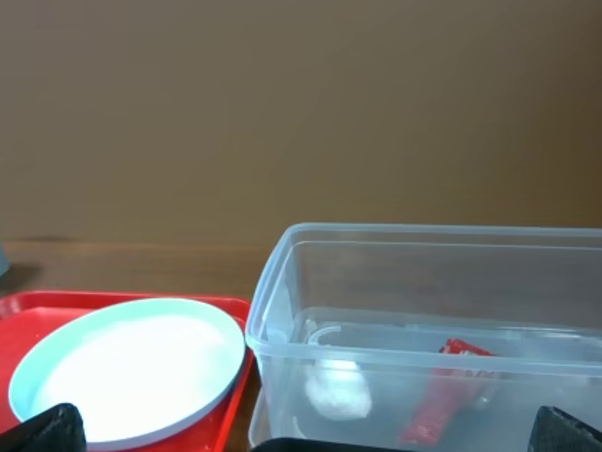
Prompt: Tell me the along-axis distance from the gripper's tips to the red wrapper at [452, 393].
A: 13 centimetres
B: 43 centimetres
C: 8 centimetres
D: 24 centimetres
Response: A: 13 centimetres

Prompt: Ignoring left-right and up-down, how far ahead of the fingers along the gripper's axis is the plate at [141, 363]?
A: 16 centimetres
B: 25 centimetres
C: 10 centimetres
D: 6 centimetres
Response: B: 25 centimetres

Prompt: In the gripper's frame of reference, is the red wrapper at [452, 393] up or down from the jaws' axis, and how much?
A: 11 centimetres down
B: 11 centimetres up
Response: A: 11 centimetres down

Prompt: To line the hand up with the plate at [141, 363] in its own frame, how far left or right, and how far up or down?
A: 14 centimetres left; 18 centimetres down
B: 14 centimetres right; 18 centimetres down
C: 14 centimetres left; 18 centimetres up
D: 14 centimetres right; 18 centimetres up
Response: A: 14 centimetres left; 18 centimetres down

